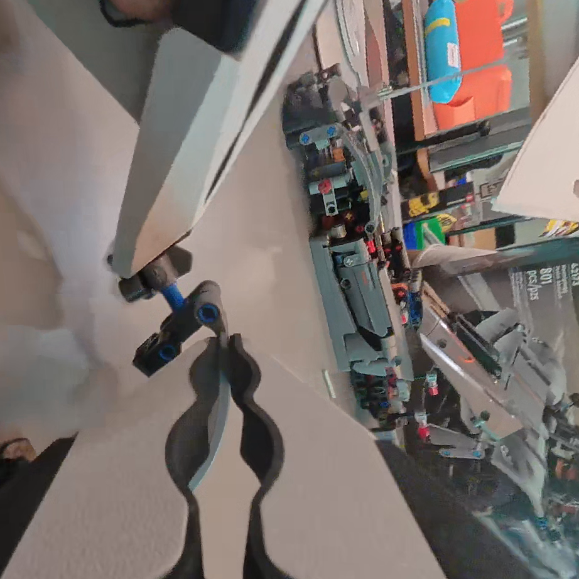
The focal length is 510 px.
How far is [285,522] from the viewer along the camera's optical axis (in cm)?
7.2

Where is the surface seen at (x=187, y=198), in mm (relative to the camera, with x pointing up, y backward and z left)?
(20, -127, 26)

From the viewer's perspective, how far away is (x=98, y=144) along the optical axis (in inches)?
6.55

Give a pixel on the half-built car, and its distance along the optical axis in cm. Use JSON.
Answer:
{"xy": [354, 283], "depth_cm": 36.7}

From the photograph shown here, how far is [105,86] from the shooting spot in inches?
4.73

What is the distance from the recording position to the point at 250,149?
0.287 meters

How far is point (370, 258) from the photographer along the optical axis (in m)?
0.393

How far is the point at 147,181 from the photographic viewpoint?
0.396 feet

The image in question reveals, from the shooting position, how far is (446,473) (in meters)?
0.579

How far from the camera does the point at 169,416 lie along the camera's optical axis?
94 millimetres

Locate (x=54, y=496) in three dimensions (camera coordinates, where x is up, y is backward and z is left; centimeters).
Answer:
(-3.3, -7.2, 3.8)
